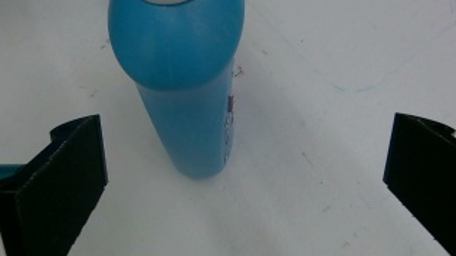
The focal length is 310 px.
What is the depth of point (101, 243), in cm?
22.9
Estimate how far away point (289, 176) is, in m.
0.247
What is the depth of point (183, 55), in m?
0.105
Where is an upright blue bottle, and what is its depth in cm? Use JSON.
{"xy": [184, 71], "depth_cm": 10.7}
